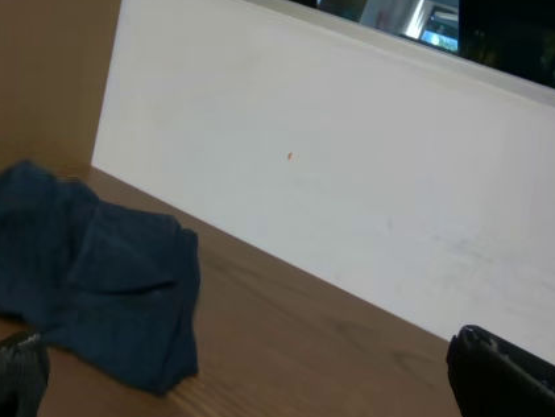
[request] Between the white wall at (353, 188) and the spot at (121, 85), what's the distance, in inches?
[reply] 16.8
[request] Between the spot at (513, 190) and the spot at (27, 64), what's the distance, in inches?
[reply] 26.5
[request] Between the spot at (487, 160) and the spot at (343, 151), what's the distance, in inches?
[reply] 7.5
